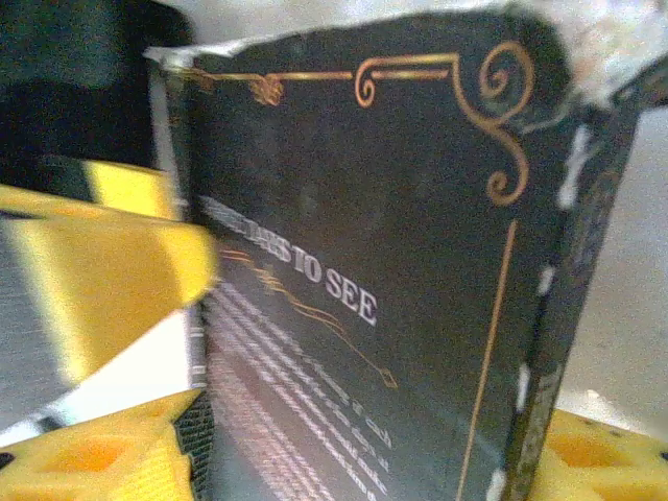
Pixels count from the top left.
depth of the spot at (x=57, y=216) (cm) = 8
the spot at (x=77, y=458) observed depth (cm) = 7
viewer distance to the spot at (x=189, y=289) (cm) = 10
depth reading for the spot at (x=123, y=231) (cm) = 8
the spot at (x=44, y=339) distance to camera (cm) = 8
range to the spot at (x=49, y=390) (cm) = 8
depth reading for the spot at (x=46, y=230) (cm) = 7
